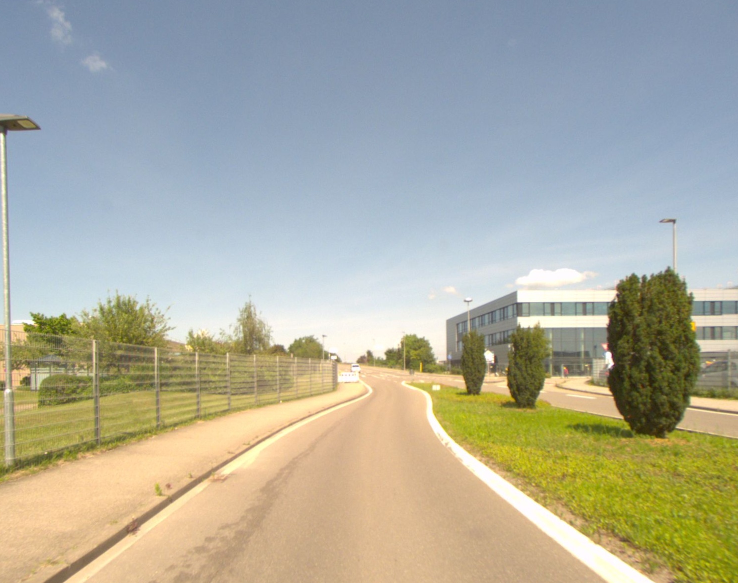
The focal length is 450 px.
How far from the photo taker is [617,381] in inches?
358

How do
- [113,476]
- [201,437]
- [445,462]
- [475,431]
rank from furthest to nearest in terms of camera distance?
[475,431], [201,437], [445,462], [113,476]

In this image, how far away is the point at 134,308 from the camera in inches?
844

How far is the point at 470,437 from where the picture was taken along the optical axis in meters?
10.4

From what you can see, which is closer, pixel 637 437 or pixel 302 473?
pixel 302 473

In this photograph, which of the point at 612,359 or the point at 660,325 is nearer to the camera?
the point at 660,325

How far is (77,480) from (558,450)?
8.25 m

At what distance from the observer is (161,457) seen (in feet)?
25.6

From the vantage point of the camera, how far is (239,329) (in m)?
43.4

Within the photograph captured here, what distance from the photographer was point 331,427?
13575mm

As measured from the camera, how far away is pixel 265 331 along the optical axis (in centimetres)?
4382

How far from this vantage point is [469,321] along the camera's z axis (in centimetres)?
6081

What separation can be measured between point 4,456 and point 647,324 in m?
11.6

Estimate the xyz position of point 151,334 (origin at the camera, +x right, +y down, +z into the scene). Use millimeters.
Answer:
(-11025, 2064, 21884)

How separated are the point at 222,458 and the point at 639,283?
28.6 ft

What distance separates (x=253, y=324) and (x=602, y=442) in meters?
37.7

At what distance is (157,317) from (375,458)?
17.3m

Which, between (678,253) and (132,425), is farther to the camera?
(678,253)

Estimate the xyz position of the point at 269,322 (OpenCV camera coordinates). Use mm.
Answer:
(-10294, 3104, 45553)

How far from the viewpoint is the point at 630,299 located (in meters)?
9.33

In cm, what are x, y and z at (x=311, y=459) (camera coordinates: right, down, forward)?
(-112, 322, 823)

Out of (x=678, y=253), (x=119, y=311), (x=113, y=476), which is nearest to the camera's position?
(x=113, y=476)

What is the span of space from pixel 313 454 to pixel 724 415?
13.7 m
